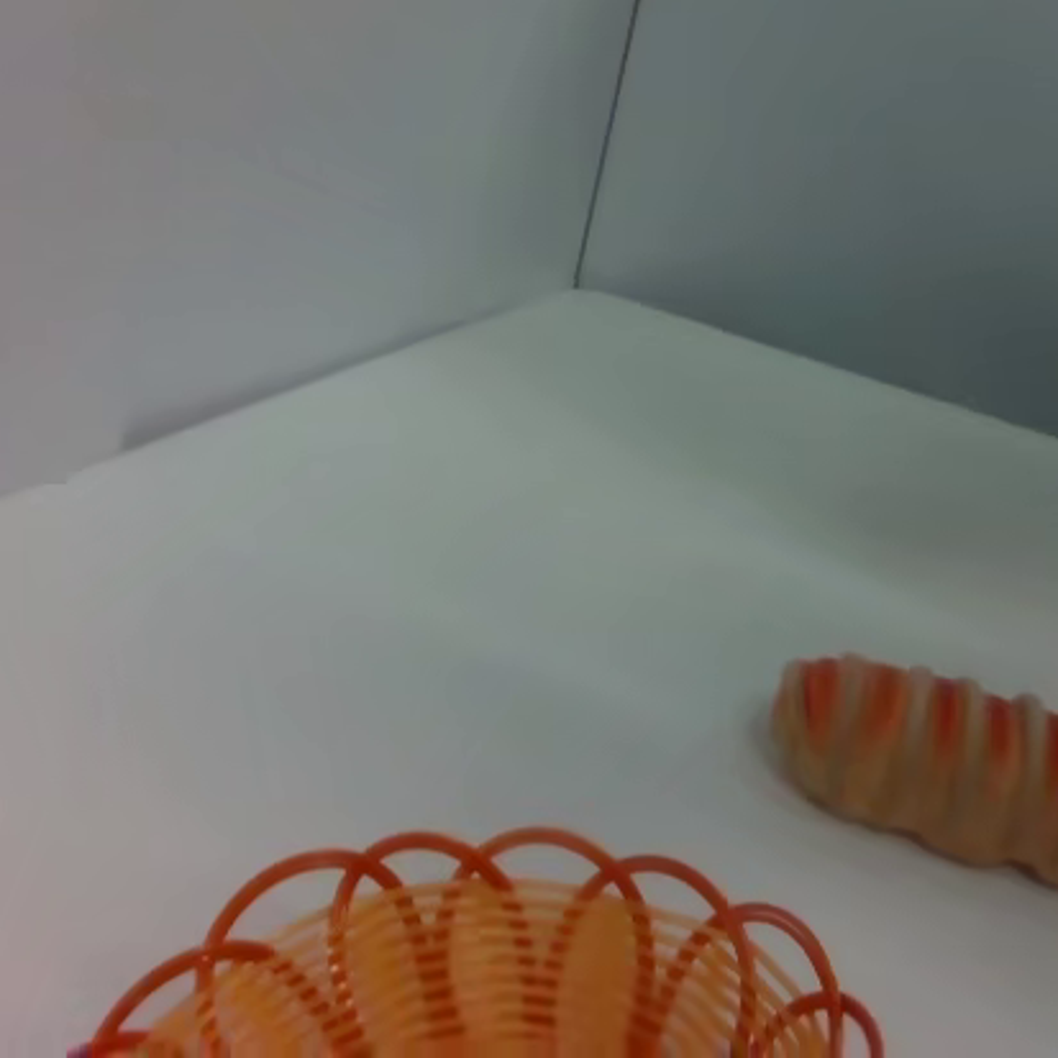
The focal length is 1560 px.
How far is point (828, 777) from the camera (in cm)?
44.8
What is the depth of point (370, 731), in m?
0.45
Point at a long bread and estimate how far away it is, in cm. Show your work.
Pixel: (1015, 782)
Edges: (993, 866), (1037, 703)
Span in the image = √((1037 - 993)² + (866 - 703)²) = 169 px
Physical span ≈ 4.8 cm
Distance = focal length × physical span / span in the image = 1560 × 4.8 / 169 = 44.3 cm
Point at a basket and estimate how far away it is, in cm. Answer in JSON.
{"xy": [482, 967], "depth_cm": 32.6}
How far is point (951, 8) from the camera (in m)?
0.81
